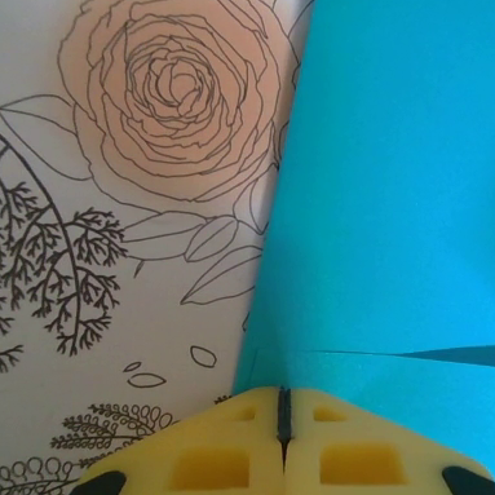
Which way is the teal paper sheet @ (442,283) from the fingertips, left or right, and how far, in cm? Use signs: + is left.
-3.5

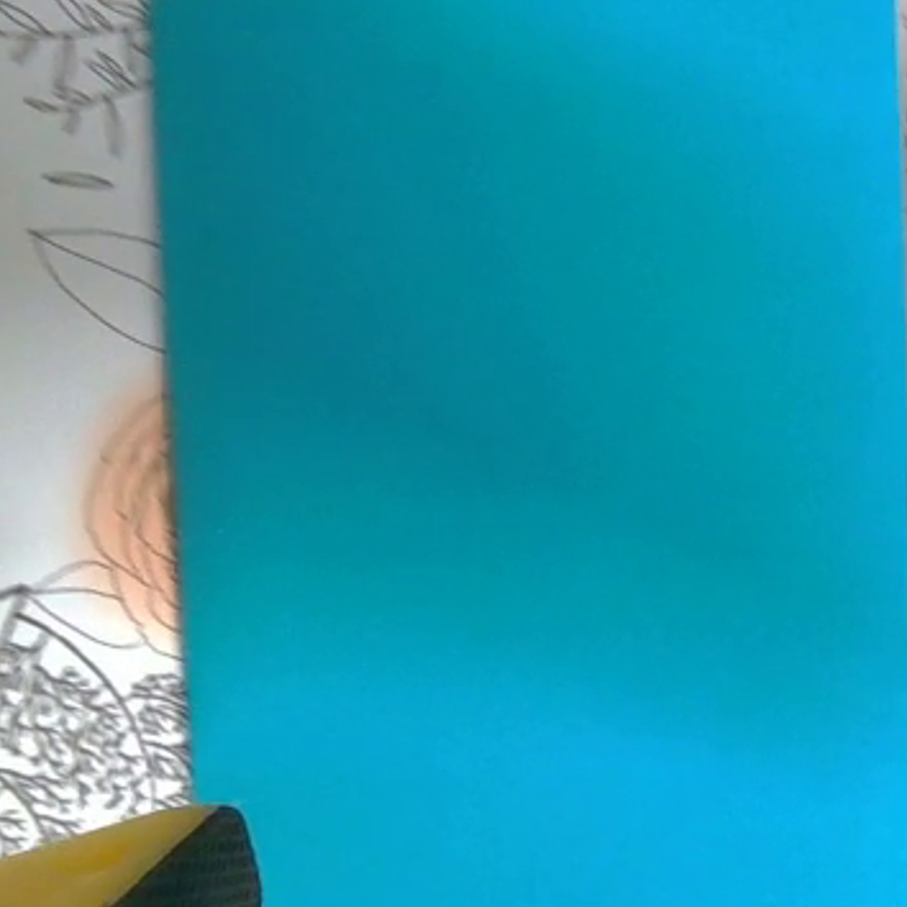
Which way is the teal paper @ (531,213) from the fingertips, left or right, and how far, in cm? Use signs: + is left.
+1.1

